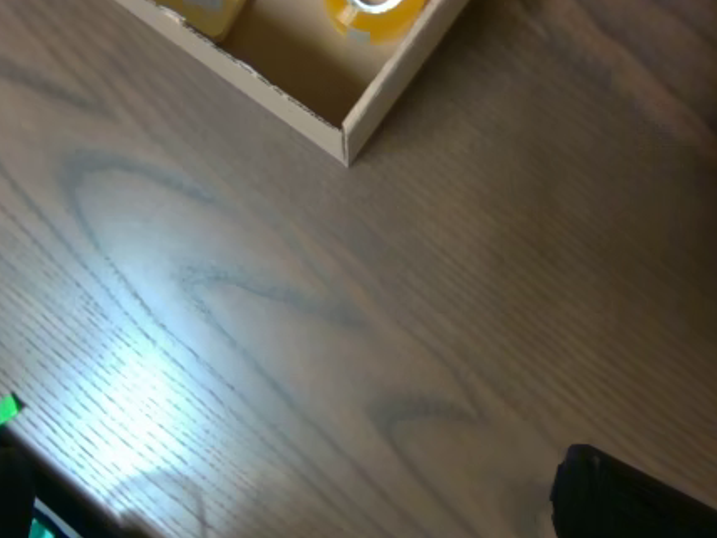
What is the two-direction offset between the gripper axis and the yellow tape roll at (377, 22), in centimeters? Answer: 4.6 cm to the right, 8.1 cm up
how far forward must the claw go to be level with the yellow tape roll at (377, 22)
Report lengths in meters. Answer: 0.239 m
